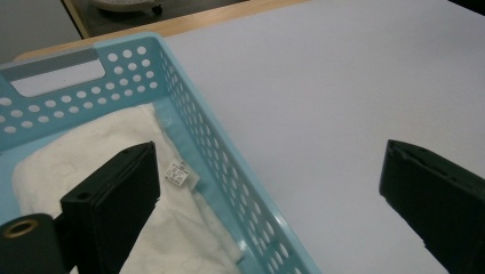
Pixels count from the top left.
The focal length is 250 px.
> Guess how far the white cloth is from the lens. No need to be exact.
Depth: 19 centimetres.
